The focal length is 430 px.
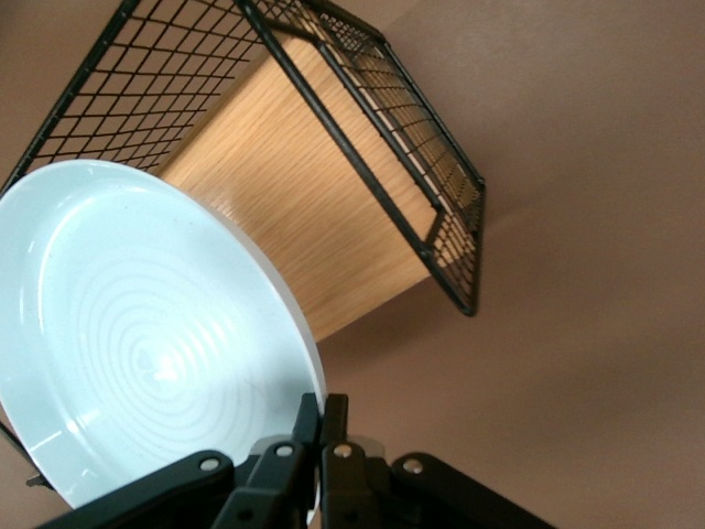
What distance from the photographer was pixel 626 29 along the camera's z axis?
0.304m

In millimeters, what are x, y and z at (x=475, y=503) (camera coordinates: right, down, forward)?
(27, 53, 95)

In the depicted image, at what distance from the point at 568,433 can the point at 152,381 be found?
0.406 meters

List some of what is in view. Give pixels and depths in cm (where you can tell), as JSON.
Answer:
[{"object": "pale blue plate", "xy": [132, 342], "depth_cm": 19.2}, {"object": "black wire basket", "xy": [436, 209]}]

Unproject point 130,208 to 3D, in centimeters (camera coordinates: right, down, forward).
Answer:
(-8.7, -2.2, 16.4)

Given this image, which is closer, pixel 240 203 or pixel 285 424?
pixel 285 424

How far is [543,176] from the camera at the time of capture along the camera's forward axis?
1.161ft

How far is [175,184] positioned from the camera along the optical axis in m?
0.270

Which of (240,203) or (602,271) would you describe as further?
(602,271)

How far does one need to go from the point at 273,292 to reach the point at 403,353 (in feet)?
1.097

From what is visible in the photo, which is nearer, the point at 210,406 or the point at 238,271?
the point at 238,271

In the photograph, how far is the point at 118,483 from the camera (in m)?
0.211

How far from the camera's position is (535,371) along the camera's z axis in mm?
417

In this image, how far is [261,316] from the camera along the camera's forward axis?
0.159 metres

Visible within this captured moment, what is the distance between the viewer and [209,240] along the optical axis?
0.505ft

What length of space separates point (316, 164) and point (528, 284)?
24.6 centimetres

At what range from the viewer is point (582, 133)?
335 mm

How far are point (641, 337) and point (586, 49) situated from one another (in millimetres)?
248
